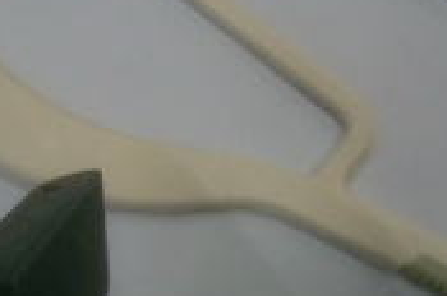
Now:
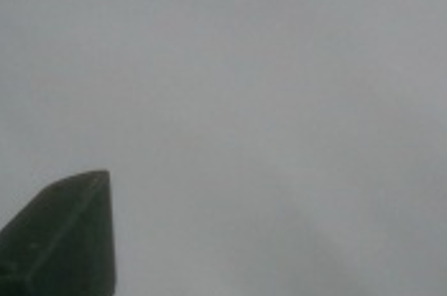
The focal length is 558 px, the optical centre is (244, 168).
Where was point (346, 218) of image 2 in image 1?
[102, 35]
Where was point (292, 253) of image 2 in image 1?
[7, 94]
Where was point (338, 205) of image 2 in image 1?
[91, 16]
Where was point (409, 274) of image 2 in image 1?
[196, 115]
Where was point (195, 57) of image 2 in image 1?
out of view
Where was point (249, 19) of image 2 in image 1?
out of view
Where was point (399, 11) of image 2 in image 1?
out of view
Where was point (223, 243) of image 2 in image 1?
out of view
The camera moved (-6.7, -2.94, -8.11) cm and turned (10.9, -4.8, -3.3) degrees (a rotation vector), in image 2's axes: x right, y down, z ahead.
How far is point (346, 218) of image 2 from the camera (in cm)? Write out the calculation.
In image 1: (102, 35)
Lens distortion: small
Without the rotation = (102, 35) rotated by (-10.9, 4.8, 3.3) degrees = (159, 139)
Disparity in x = 159 - 346 = -187 px
Pixels from centre = 159 - 244 = -85 px
Depth = (focal length * move right - pixels from centre * move ahead) / disparity = (558 * (-6.7) - (-85) * (-8.11)) / (-187) = (-3738.6 - 689.35) / (-187) = -4427.95 / (-187) = 23.7 cm
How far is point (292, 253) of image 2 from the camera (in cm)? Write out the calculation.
In image 1: (7, 94)
Lens distortion: small
Without the rotation = (7, 94) rotated by (-10.9, 4.8, 3.3) degrees = (64, 190)
Disparity in x = 64 - 292 = -228 px
Pixels from centre = 64 - 244 = -180 px
Depth = (focal length * move right - pixels from centre * move ahead) / disparity = (558 * (-6.7) - (-180) * (-8.11)) / (-228) = (-3738.6 - 1459.8) / (-228) = -5198.4 / (-228) = 22.8 cm
